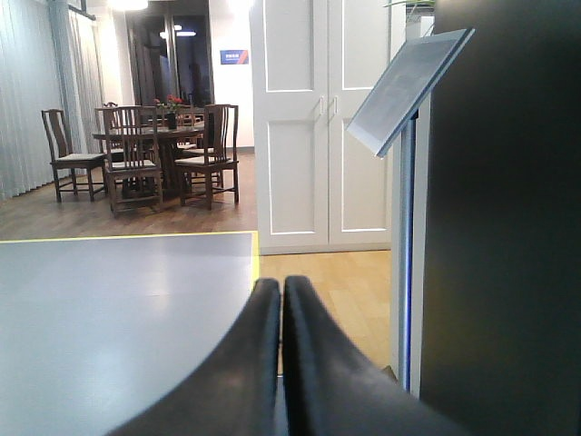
**What's the distance to point (26,392) from the camera position? I need it in feet. Tell me briefly.**
5.6 ft from the camera.

**Give me the range from the camera to point (149,285). I need it in feet. Tell me briefly.**
Its depth is about 8.5 ft.

**Estimate depth: point (421,300). I need it in feet. Tell me briefly.**
Around 4.2 ft.

**What is the depth value of point (217,387)? I need it in feet. Tell me briefly.**
Depth: 0.2 ft.

**the depth at point (442,111)? I need it in feet. Tell me briefly.**
Maybe 3.4 ft.

**Estimate depth: point (120,273). I need it in feet. Tell me briefly.**
Somewhere near 9.2 ft.

**Please report the distance between the lens and point (437,266). I need it in feet. Tell me briefly.**
I'd estimate 3.7 ft.

**How much distance lies between point (217,387) and point (120,273), point to point? I need it in feet. Tell me briefly.**
Straight line: 9.6 ft.

